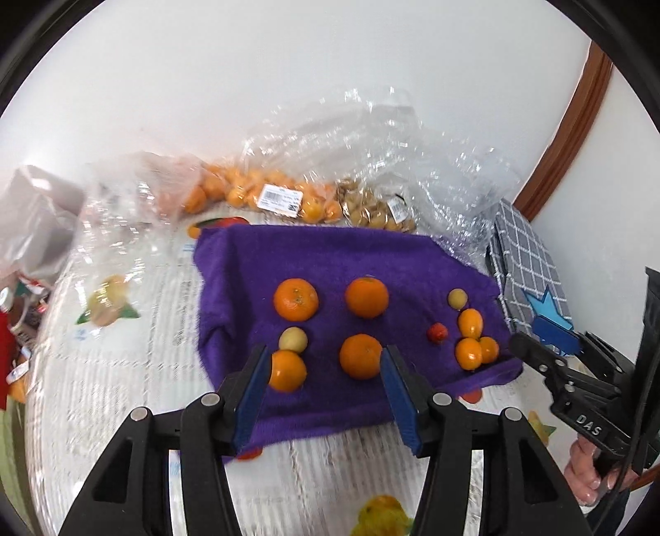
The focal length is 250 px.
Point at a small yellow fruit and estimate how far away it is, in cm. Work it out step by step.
Location: (293, 340)
Opposite edges: (280, 336), (307, 343)
Size in pixels = √((307 - 280)² + (343 - 336)²) = 28 px
Physical size ≈ 2.4 cm
Depth = focal length × physical size / size in pixels = 250 × 2.4 / 28 = 21.4 cm
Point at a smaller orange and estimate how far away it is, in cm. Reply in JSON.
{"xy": [288, 370], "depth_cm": 18.5}
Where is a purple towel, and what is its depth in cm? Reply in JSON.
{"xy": [330, 255], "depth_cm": 30.6}
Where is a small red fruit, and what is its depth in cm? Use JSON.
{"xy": [437, 332], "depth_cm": 25.5}
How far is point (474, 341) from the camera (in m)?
0.24
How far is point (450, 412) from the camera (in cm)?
6.7
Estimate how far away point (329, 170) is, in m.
0.35
